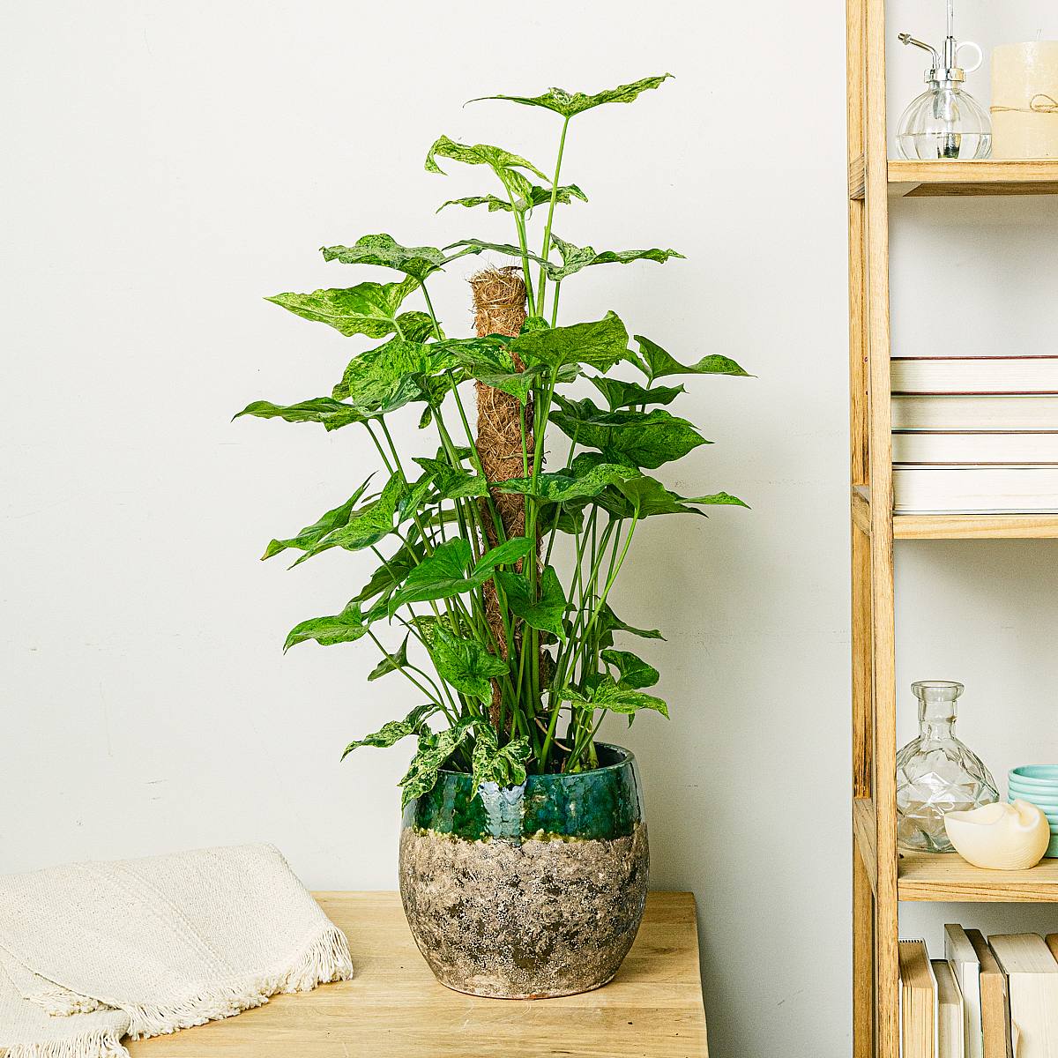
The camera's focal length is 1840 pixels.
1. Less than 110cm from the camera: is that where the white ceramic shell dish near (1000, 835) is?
No.
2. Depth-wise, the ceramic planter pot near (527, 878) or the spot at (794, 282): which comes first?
The ceramic planter pot near (527, 878).
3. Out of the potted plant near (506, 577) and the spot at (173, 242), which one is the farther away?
The spot at (173, 242).
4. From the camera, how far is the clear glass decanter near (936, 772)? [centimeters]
Around 208.4cm.
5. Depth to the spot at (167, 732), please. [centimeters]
Around 241.5cm.
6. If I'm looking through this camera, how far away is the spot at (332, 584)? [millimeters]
Around 2376mm.
